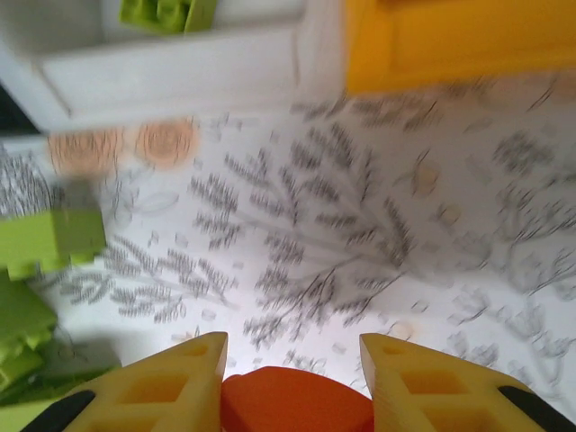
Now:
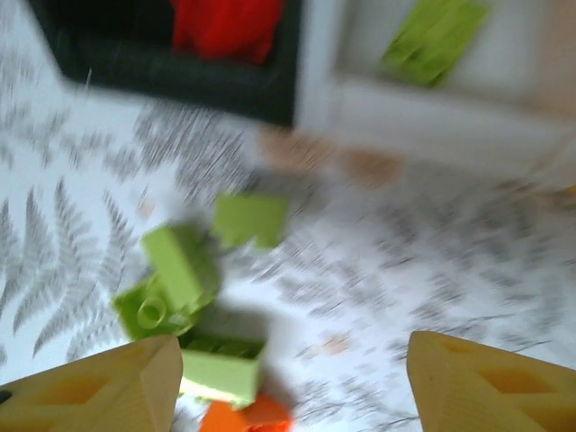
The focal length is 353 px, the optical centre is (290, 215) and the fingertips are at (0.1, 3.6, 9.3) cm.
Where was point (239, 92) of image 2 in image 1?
out of view
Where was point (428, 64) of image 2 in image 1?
[165, 2]
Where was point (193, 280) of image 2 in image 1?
out of view
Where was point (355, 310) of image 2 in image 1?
[197, 302]
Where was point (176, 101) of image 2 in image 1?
out of view
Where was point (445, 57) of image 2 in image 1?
out of view
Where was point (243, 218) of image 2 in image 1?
[18, 241]
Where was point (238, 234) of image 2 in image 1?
[23, 261]
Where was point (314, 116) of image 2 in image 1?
[42, 112]
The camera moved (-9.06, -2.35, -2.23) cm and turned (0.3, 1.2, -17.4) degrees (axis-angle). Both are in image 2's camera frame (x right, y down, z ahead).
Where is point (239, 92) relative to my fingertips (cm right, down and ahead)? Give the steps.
Match in image 1: out of view, so can't triangulate
Depth ≈ 15.5 cm
Right of the camera = (x - centre x) × depth / focal length = (239 - 290) × 15.5 / 353 = -2.2 cm
Down from the camera = (y - centre y) × depth / focal length = (92 - 215) × 15.5 / 353 = -5.4 cm
From the fingertips = (right, down, depth) - fingertips = (-2.2, -5.4, 15.5) - (0.1, 3.6, 9.3) = (-2.3, -9.0, 6.2) cm
Would the fingertips close on that exact spot? no
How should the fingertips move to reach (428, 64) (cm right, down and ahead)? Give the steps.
Match in image 1: (165, 2)
Lens distortion: small
With the camera's turn undone = (165, 2) rotated by (-0.3, -1.2, 17.4) degrees = (227, -25)
Parallax in x = 227 - 428 = -201 px
Pixels from centre = 227 - 290 = -63 px
Depth = (focal length × move right - pixels from centre × move ahead) / parallax = (353 × (-9.06) - (-63) × (-2.23)) / (-201) = (-3198.18 - 140.49) / (-201) = -3338.67 / (-201) = 16.6 cm
Right of the camera = (x - centre x) × depth / focal length = (428 - 290) × 16.6 / 353 = 6.5 cm
Down from the camera = (y - centre y) × depth / focal length = (64 - 215) × 16.6 / 353 = -7.1 cm
From the fingertips = (right, down, depth) - fingertips = (6.5, -7.1, 16.6) - (0.1, 3.6, 9.3) = (6.4, -10.7, 7.3) cm
Would the fingertips close on that exact spot? no
